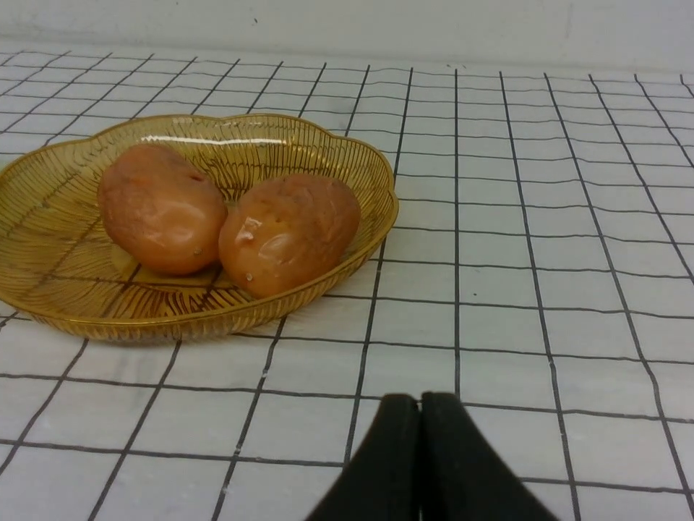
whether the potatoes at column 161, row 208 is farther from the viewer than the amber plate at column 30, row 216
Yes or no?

No

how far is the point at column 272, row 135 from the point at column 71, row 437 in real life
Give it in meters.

0.270 m

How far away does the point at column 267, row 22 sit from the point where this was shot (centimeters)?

75.7 cm

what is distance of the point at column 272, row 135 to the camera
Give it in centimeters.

50.0 cm

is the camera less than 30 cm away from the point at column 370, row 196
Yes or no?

No

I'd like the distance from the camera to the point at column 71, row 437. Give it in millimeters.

303 mm

